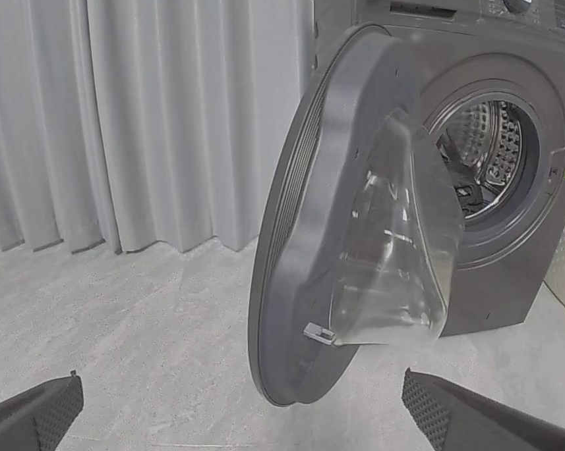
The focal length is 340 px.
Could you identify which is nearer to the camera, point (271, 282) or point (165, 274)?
point (271, 282)

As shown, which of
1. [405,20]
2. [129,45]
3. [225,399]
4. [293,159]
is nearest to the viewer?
[293,159]

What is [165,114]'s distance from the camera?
958mm

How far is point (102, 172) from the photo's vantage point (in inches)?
39.58

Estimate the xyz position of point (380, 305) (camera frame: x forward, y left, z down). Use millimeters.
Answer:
(301, -88, 71)

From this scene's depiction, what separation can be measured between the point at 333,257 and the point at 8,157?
120.3 cm

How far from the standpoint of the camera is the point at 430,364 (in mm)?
795

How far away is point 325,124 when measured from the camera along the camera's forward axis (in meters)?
0.244

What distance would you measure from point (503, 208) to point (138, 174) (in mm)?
1069

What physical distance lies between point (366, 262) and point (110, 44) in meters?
0.974

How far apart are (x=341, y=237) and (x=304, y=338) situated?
0.088 meters

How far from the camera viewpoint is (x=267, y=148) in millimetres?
1108

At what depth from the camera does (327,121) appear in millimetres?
244

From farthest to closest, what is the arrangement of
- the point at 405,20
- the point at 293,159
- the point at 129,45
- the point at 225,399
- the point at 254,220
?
the point at 254,220 → the point at 129,45 → the point at 225,399 → the point at 405,20 → the point at 293,159

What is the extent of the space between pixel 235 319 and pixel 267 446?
377 millimetres

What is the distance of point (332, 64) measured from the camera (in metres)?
0.247

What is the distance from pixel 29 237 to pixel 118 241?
37.6 cm

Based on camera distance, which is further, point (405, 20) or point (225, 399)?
point (225, 399)

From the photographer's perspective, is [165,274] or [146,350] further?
[165,274]

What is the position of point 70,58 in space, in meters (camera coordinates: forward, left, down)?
(0.873, 0.652, -0.527)

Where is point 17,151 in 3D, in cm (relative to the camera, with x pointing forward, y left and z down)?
(94.4, 89.9, -24.9)

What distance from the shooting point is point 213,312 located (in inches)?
36.99

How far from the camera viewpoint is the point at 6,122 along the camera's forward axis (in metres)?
0.883
